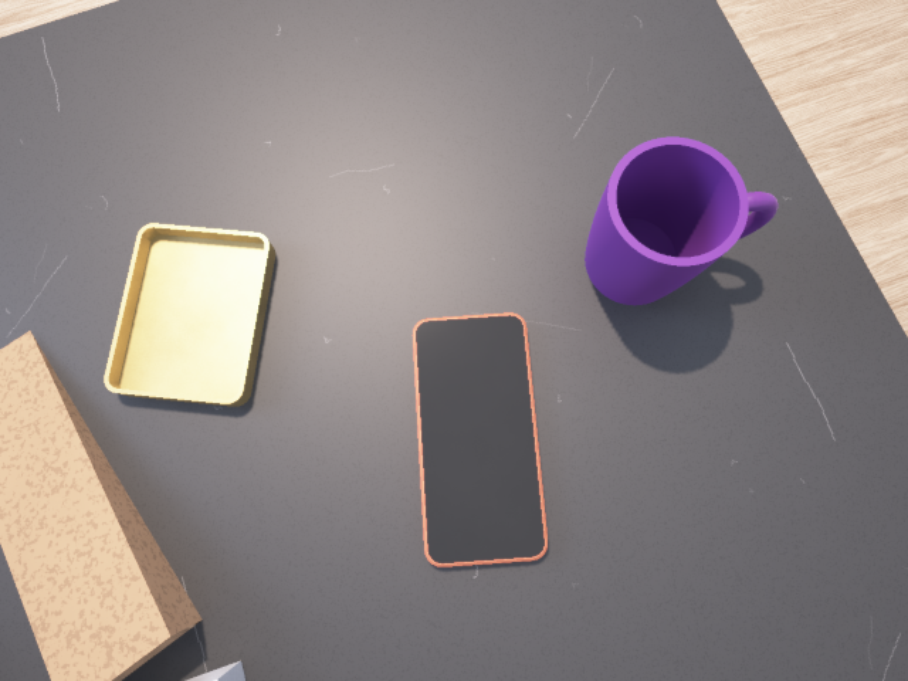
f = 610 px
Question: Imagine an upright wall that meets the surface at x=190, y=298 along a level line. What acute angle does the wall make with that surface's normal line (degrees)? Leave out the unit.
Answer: 0

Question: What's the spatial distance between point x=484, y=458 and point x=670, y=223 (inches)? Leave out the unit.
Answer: 7

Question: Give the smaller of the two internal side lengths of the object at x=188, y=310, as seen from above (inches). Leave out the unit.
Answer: 3

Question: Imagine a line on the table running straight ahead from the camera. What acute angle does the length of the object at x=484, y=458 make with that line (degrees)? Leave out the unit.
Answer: 1

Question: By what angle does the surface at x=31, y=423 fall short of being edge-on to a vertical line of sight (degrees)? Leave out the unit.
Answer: 79

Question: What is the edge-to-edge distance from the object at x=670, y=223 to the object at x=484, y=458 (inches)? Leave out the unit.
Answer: 2

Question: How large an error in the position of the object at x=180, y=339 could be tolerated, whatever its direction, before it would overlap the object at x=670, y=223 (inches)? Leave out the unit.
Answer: 8

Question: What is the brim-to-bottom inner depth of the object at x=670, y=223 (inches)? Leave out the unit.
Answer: 3

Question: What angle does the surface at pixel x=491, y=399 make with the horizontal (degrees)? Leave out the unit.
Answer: 0

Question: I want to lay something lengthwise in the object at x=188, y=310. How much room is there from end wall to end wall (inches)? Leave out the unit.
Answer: 4

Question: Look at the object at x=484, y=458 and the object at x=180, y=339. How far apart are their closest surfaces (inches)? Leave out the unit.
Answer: 4

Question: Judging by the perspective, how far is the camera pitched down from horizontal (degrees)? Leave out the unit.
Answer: 77

